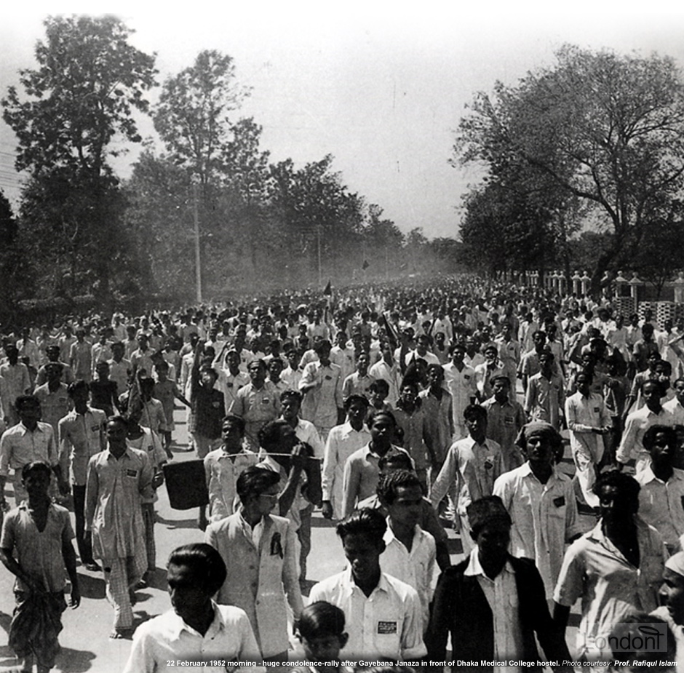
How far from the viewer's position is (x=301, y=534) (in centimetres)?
629

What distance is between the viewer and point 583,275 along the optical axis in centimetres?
3953

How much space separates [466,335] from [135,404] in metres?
9.48

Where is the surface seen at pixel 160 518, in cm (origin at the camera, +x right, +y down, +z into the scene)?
(-176, 177, 833)

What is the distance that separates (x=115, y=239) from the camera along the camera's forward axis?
27.8 meters

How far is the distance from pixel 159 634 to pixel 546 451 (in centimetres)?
267

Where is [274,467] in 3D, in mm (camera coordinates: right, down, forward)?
(-434, 845, 5535)

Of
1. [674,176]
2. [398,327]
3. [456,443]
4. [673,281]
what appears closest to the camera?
[456,443]

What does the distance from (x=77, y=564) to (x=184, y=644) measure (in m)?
4.46

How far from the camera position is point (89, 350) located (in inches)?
585

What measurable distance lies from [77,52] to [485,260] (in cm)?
4726

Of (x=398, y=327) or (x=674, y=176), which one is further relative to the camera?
(x=674, y=176)

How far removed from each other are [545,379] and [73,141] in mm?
17185

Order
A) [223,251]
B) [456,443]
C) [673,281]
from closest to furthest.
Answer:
[456,443], [673,281], [223,251]

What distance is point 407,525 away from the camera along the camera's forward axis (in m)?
3.99

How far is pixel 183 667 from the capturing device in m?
2.99

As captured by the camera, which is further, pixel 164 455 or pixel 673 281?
pixel 673 281

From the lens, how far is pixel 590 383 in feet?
26.5

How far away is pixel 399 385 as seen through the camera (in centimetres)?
1159

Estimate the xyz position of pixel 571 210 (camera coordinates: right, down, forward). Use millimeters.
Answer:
(8672, -4755, 32406)

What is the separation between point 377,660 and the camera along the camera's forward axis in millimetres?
3184

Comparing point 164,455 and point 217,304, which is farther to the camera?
point 217,304

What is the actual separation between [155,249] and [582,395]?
97.7 ft
